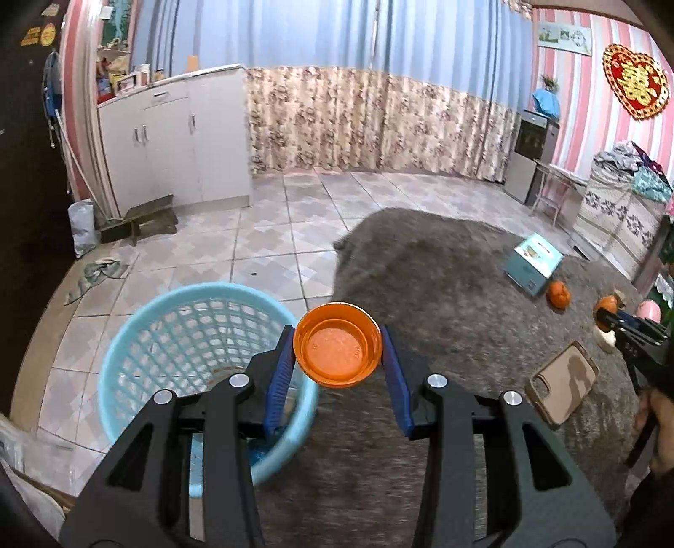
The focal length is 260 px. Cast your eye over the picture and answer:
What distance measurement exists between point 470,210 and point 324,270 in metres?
1.406

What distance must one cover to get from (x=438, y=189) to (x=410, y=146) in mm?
516

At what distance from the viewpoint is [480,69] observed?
1.726 metres

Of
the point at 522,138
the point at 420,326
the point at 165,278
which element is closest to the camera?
the point at 420,326

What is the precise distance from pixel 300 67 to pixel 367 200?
4.048 feet

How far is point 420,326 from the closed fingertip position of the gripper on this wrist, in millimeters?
177

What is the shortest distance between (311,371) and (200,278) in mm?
1144

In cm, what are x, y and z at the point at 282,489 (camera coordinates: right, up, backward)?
(-4.2, -17.3, -14.6)

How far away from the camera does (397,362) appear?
8.7cm

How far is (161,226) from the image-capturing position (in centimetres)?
137.4

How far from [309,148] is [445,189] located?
128.4cm

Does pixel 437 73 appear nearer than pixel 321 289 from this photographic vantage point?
No

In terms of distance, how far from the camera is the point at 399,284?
1.079 feet

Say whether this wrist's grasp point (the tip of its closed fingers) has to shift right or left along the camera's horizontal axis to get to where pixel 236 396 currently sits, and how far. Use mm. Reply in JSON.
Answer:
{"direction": "left", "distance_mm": 29}

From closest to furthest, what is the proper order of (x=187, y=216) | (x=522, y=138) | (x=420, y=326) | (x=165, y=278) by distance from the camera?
(x=420, y=326), (x=165, y=278), (x=187, y=216), (x=522, y=138)

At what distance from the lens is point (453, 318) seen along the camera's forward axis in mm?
287

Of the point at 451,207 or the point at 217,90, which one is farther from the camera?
the point at 451,207

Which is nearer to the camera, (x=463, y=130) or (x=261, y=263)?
(x=261, y=263)

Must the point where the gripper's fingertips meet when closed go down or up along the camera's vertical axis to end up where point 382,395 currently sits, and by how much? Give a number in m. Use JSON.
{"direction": "down", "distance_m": 0.079}

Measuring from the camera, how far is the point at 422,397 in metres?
0.071

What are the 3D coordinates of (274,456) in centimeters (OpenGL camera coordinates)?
(-4.9, -14.7, -16.2)

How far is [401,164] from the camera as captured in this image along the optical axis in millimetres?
2355

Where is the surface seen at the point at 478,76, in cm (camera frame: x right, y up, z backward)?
(142.6, 191.6, -177.8)

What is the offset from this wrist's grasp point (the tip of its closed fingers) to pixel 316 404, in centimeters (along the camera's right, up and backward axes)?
(-1.7, -8.5, -7.8)

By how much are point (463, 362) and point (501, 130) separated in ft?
9.855

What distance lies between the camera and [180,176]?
1.352 meters

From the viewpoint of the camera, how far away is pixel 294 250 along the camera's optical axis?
1.272 m
